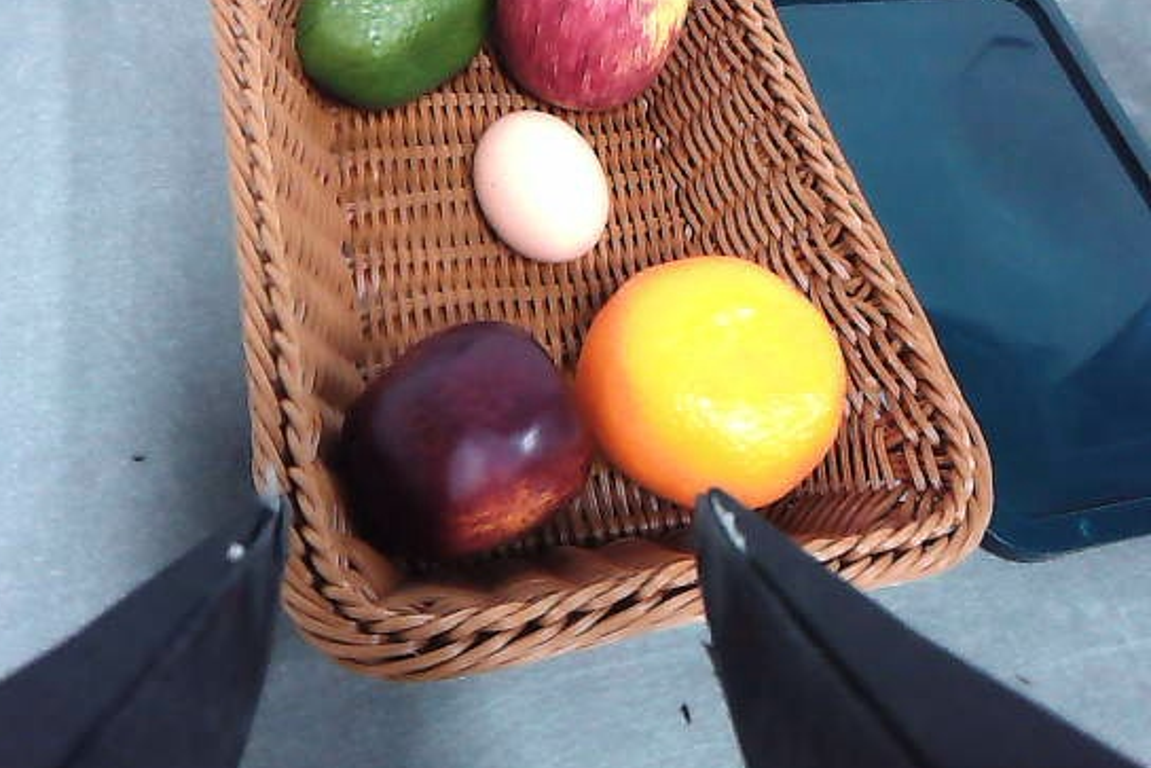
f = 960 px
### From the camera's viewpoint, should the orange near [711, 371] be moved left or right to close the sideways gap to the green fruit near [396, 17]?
left

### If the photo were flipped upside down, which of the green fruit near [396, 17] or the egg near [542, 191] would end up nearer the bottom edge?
the green fruit

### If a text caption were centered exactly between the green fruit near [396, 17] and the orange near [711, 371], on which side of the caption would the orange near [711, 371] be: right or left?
right

